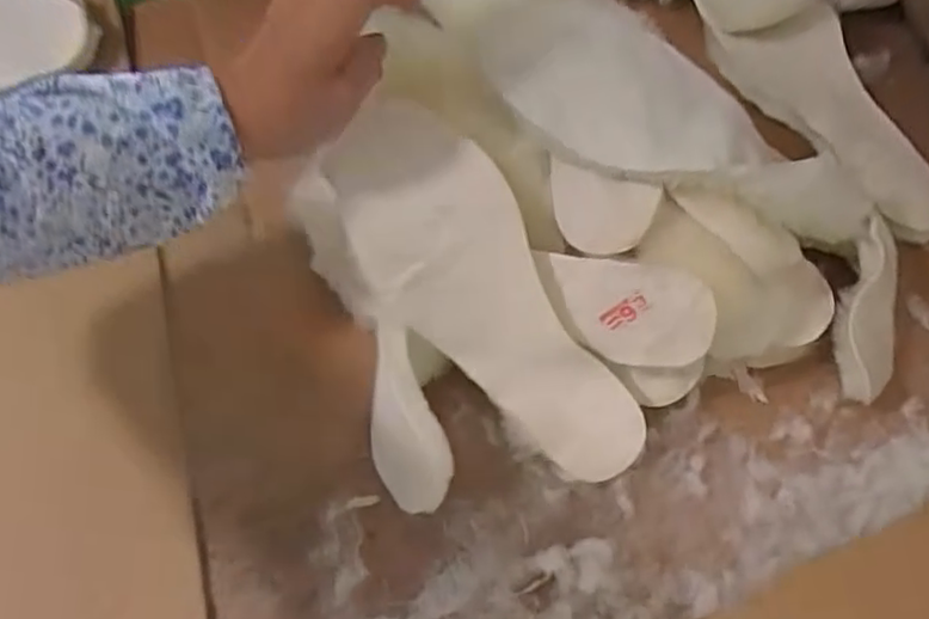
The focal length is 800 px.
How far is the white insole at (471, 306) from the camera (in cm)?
47.8
